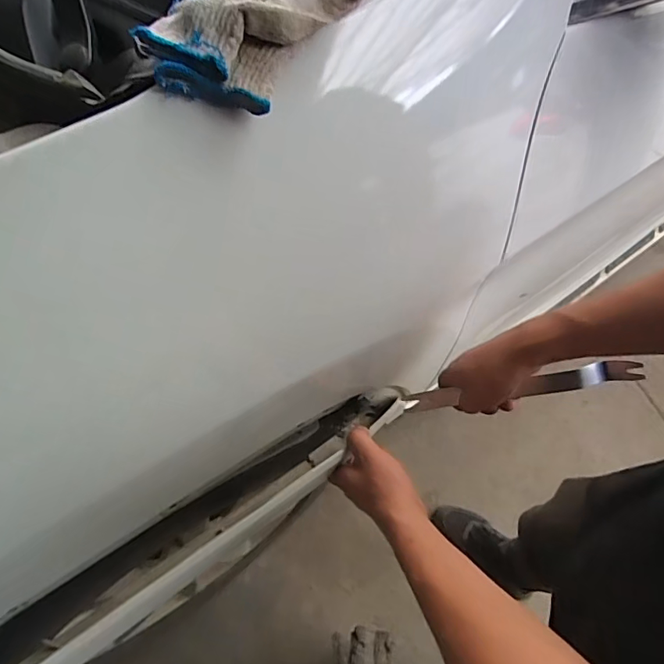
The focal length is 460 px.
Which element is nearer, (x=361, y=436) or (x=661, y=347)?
(x=661, y=347)

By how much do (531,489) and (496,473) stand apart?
0.102m

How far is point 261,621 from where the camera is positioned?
1062 millimetres

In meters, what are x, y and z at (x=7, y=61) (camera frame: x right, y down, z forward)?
(-0.268, -0.224, 0.364)

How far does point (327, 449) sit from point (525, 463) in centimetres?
98.2

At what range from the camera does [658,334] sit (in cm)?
37.4

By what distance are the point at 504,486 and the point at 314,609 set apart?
597 millimetres

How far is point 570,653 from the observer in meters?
0.299

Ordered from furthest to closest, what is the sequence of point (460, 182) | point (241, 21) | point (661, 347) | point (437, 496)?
point (437, 496)
point (460, 182)
point (661, 347)
point (241, 21)

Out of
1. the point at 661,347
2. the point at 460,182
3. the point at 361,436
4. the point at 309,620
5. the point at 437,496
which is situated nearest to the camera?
the point at 661,347

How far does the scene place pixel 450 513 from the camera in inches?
46.97

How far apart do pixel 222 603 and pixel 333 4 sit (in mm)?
1164

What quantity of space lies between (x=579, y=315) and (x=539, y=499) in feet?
3.559

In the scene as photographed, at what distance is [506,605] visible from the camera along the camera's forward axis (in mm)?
327

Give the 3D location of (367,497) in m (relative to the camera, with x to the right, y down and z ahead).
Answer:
(0.035, 0.160, 0.457)

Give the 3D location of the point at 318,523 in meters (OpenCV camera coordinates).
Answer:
(-0.033, 0.479, 1.183)

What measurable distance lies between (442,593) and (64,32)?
0.562 metres

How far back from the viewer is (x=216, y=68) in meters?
0.267

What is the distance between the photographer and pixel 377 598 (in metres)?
1.112

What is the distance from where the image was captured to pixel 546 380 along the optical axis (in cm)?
48.4

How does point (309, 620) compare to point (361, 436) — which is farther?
point (309, 620)

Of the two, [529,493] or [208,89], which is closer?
[208,89]

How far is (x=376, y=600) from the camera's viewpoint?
43.73 inches
